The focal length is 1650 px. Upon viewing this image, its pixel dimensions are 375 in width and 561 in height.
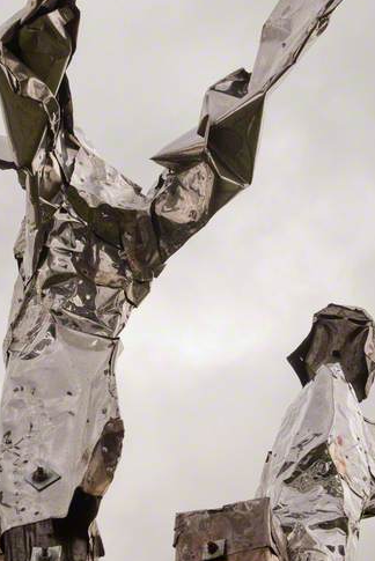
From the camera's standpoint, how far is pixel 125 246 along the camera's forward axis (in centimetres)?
698

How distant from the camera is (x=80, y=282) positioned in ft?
22.5

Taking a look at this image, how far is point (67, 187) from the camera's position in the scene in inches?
272

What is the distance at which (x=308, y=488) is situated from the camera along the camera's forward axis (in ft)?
24.9

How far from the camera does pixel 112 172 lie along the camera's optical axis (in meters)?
7.09

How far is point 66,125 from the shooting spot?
6948 millimetres

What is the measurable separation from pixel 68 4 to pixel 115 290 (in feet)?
4.00

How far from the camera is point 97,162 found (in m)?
7.05

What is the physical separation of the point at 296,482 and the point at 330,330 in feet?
3.34

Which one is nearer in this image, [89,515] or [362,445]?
[89,515]

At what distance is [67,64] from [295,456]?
226cm

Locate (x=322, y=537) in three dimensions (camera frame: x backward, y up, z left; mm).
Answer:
(-7330, -1131, -594)

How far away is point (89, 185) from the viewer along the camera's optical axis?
6.96 m

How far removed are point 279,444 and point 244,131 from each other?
1783mm

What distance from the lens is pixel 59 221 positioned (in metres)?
6.94

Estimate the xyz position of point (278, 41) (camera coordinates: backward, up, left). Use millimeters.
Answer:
(-6936, 1010, -383)

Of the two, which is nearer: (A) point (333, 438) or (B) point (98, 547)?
(B) point (98, 547)

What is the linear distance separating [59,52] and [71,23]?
0.42 feet

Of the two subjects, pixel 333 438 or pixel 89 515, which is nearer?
pixel 89 515

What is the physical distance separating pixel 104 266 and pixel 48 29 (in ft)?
3.45

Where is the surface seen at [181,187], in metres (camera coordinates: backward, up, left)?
(-6.92, 0.39, 0.03)
